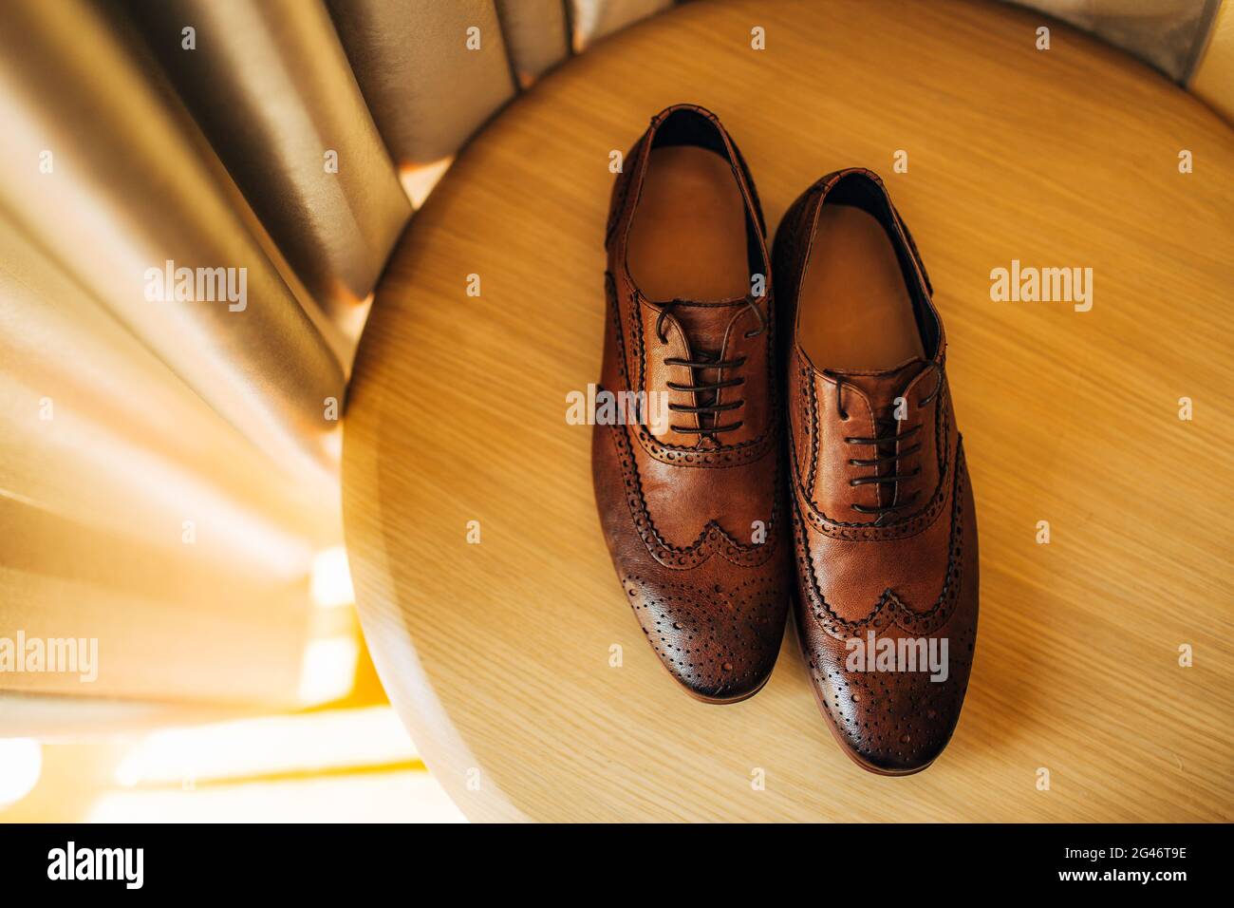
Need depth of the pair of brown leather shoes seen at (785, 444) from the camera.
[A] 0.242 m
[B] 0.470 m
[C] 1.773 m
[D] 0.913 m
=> [B]
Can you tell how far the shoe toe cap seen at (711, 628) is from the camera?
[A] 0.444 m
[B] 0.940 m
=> [A]
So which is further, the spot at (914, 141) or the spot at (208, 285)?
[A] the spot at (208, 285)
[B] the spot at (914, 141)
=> [B]
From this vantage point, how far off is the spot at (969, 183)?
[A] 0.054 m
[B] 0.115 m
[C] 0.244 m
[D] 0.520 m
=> [D]
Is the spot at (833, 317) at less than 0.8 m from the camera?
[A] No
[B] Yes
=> [B]
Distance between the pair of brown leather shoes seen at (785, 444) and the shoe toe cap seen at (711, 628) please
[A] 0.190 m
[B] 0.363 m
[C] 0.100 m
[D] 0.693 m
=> [C]
